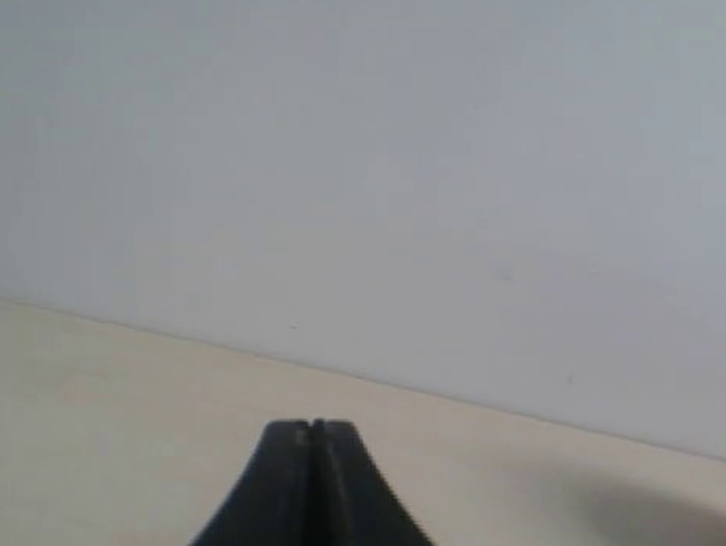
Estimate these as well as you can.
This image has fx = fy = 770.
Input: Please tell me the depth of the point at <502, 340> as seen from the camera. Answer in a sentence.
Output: Along the camera's viewing axis, the point at <502, 340> is 27.4 inches out.
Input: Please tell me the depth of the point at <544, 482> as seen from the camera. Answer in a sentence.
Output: Along the camera's viewing axis, the point at <544, 482> is 24.5 inches out.
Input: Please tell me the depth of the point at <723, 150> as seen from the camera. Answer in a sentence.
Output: Along the camera's viewing axis, the point at <723, 150> is 24.7 inches out.
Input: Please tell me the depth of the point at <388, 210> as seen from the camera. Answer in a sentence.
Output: Along the camera's viewing axis, the point at <388, 210> is 25.8 inches out.
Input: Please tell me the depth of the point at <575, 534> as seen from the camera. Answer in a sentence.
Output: Along the camera's viewing axis, the point at <575, 534> is 22.2 inches out.
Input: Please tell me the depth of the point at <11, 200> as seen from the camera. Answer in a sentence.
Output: Along the camera's viewing axis, the point at <11, 200> is 26.3 inches out.
